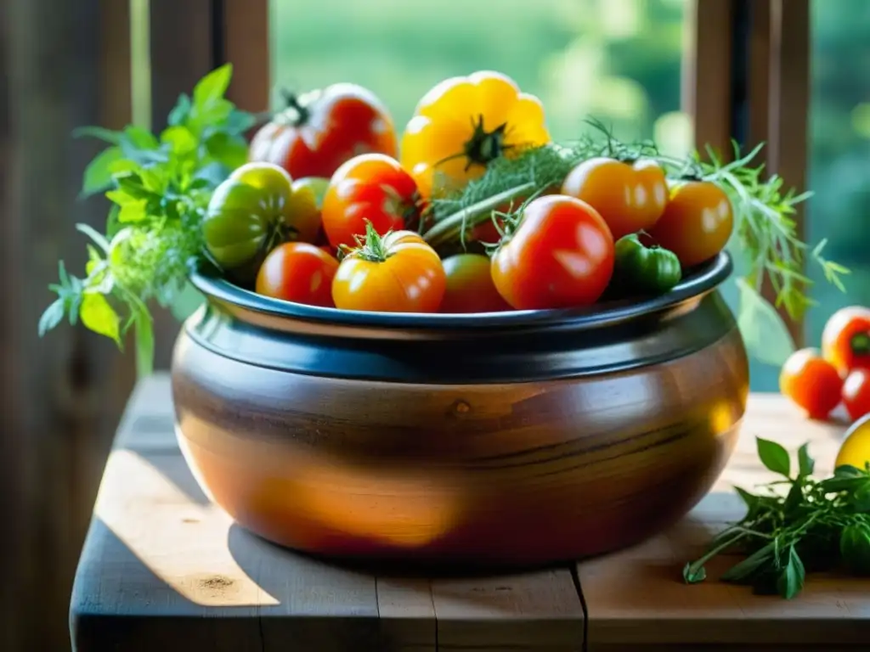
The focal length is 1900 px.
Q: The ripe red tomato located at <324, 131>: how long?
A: Approx. 3.6 inches.
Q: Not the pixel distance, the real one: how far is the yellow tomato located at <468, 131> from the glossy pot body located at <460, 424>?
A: Approx. 9.1 inches.
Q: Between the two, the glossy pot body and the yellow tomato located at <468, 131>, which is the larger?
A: The glossy pot body.
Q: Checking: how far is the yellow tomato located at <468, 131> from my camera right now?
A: Approx. 45.0 inches.
